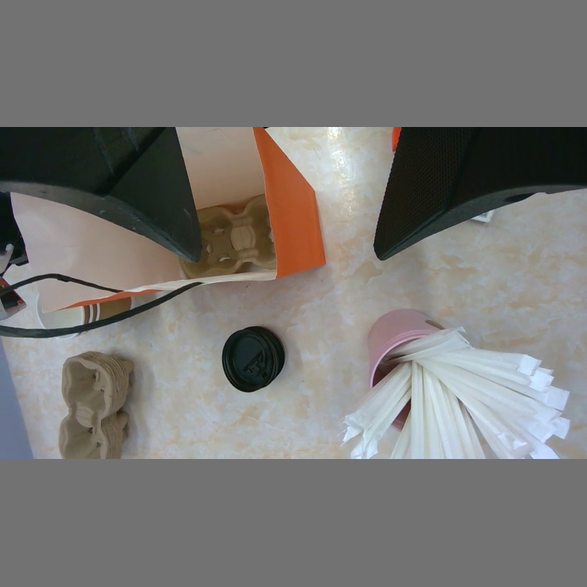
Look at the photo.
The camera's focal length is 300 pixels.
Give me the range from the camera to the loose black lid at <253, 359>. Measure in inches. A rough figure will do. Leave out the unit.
18
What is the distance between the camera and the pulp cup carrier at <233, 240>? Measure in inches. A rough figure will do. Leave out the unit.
18
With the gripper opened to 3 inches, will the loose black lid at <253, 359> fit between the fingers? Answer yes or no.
No
